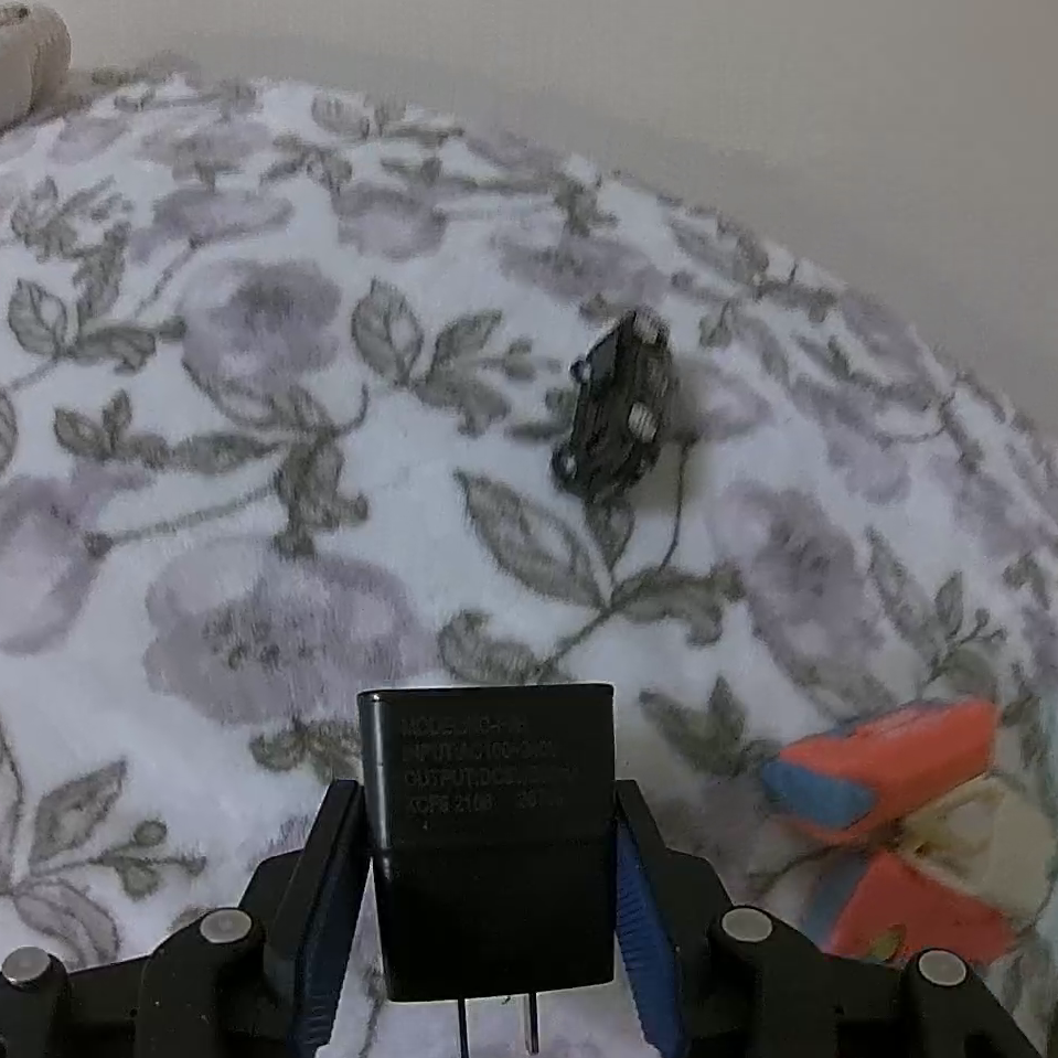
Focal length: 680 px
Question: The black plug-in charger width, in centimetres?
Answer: about 3.8 cm

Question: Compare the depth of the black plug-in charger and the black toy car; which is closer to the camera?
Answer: the black plug-in charger

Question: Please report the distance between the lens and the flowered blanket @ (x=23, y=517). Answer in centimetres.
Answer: about 17.7 cm

